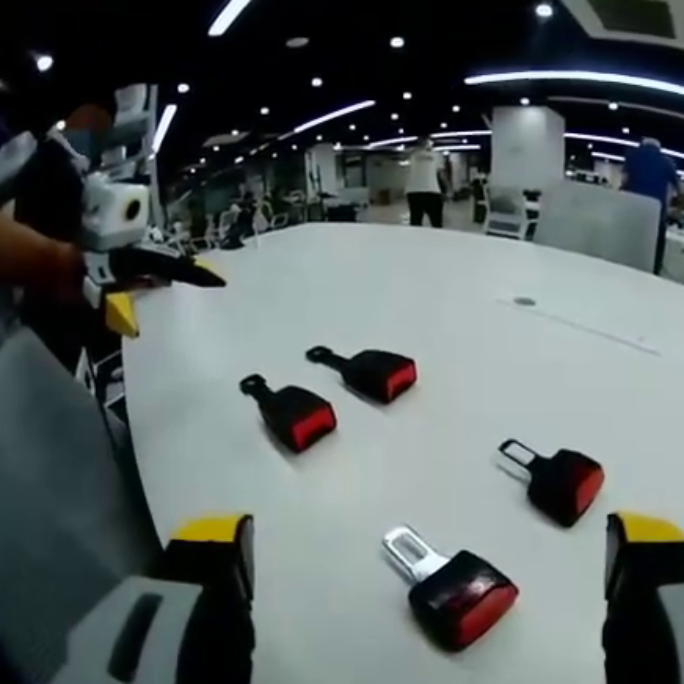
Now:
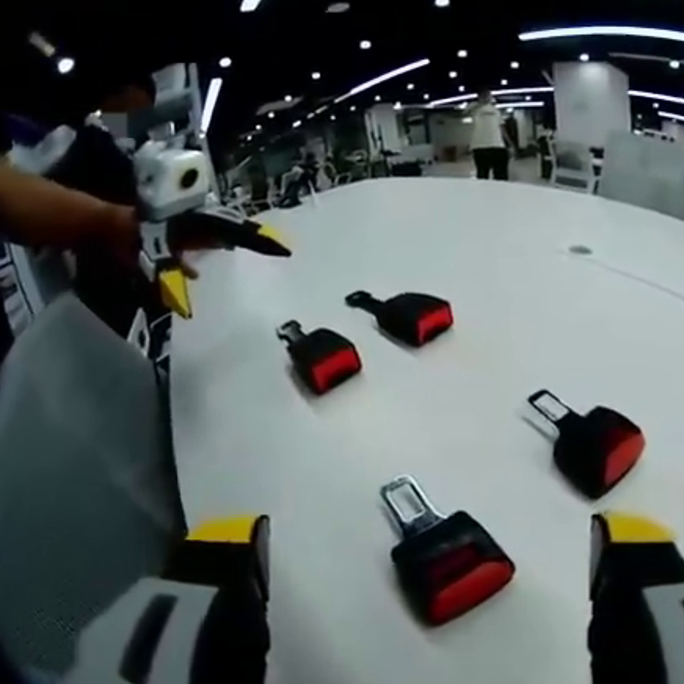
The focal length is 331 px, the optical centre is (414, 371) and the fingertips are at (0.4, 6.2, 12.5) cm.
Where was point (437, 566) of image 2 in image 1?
[454, 597]
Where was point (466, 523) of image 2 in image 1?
[470, 559]
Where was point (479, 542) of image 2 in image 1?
[485, 572]
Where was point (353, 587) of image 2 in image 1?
[372, 630]
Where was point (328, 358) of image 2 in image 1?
[306, 417]
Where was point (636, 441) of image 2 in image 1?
[597, 476]
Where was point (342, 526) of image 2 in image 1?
[348, 576]
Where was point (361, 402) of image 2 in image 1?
[340, 459]
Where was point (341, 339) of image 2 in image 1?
[315, 398]
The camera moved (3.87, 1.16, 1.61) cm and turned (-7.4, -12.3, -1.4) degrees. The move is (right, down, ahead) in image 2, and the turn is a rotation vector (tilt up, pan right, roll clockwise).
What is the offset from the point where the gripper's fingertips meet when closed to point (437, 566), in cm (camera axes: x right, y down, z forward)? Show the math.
Same point in image 1: (454, 597)
Lens distortion: significant, but it mostly cancels in the depth
Corrected for the turn = (454, 597) rotated by (7.4, 12.3, 1.4) degrees = (518, 549)
Disparity in x = 518 - 437 = 81 px
Pixels from centre = 518 - 414 = 104 px
Depth = (focal length · move right - pixels from centre · move ahead) / disparity = (331 · 3.87 - 104 · 1.61) / 81 = (1280.97 - 167.44) / 81 = 1113.53 / 81 = 13.7 cm
Right of the camera ≈ 1.1 cm
Down from the camera ≈ 9.2 cm
From the fingertips = (right, down, depth) - fingertips = (1.1, 9.2, 13.7) - (0.4, 6.2, 12.5) = (0.7, 3.0, 1.2) cm
Between the fingers? no
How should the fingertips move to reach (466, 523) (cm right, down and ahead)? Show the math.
Same point in image 1: (470, 559)
Lens distortion: significant, but it mostly cancels in the depth
Corrected for the turn = (470, 559) rotated by (7.4, 12.3, 1.4) degrees = (537, 517)
Disparity in x = 537 - 466 = 71 px
Pixels from centre = 537 - 414 = 123 px
Depth = (focal length · move right - pixels from centre · move ahead) / disparity = (331 · 3.87 - 123 · 1.61) / 71 = (1280.97 - 198.03) / 71 = 1082.94 / 71 = 15.3 cm
Right of the camera ≈ 2.6 cm
Down from the camera ≈ 7.7 cm
From the fingertips = (right, down, depth) - fingertips = (2.6, 7.7, 15.3) - (0.4, 6.2, 12.5) = (2.2, 1.5, 2.8) cm
Between the fingers? no
